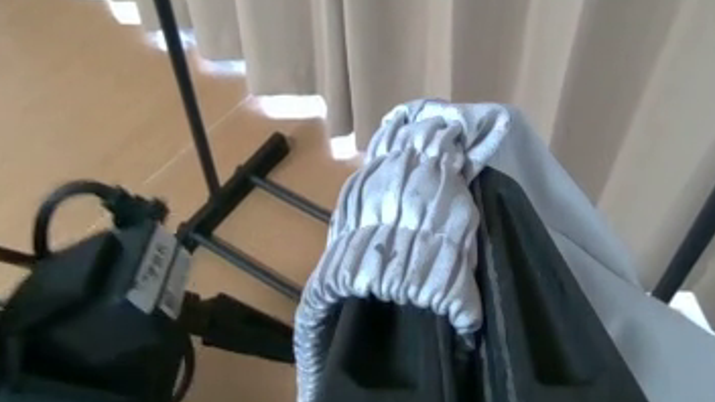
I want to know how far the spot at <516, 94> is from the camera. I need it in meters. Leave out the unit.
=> 1.022
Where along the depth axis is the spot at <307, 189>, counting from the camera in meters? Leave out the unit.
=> 1.222
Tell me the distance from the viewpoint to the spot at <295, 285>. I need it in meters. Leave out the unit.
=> 1.116
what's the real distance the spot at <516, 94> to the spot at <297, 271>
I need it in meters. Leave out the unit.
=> 0.464
